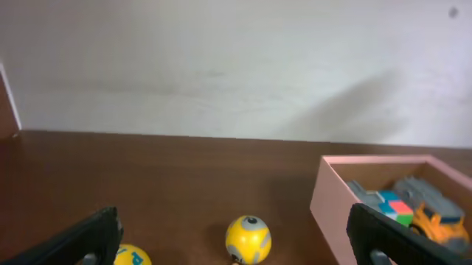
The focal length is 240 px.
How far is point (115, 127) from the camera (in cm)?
63.4
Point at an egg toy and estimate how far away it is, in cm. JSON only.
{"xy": [248, 239], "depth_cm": 27.8}
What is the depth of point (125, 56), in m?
0.561
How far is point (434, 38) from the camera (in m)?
0.548
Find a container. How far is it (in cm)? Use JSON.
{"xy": [335, 202], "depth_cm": 32.4}
